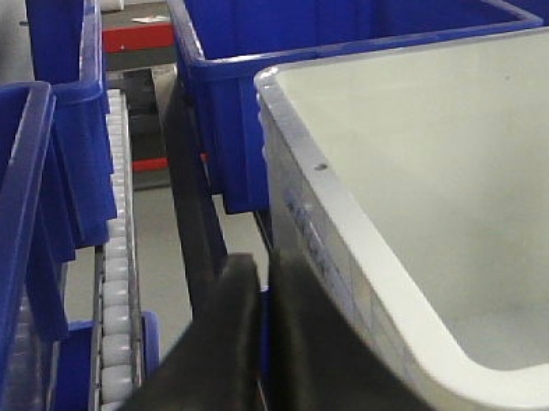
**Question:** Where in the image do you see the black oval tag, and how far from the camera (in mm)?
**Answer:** no black oval tag in view

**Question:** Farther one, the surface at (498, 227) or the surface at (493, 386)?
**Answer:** the surface at (498, 227)

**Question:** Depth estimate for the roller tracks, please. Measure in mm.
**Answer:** about 617 millimeters

